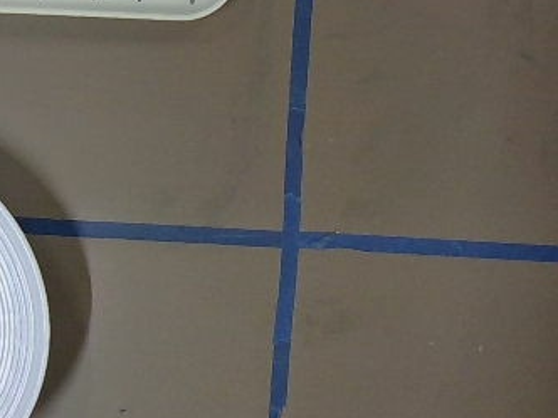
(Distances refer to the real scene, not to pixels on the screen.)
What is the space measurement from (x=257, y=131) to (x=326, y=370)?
150 mm

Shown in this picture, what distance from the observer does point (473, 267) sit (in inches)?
18.47

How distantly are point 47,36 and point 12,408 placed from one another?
215 millimetres

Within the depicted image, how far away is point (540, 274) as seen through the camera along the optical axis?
472 mm

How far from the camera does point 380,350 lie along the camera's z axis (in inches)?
18.65

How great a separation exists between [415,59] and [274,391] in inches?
8.46

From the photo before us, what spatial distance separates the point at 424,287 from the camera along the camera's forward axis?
470 millimetres

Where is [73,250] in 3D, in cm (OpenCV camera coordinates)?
(-12.2, 2.5, 45.6)

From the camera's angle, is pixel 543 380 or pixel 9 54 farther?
pixel 543 380

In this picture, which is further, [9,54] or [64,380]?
[64,380]

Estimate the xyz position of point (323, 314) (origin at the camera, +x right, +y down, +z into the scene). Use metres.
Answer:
(0.026, 0.063, 0.469)

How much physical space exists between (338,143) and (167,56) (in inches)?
4.39

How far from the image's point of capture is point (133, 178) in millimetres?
452

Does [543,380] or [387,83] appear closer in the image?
[387,83]

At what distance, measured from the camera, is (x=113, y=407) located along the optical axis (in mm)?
472

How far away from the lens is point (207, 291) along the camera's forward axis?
1.520ft

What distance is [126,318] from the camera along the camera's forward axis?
18.25 inches

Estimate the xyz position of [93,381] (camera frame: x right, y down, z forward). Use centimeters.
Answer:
(-11.2, 10.4, 46.8)

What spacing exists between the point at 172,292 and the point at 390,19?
0.672 ft

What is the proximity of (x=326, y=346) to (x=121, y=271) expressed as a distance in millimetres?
131

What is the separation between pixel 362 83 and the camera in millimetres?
450
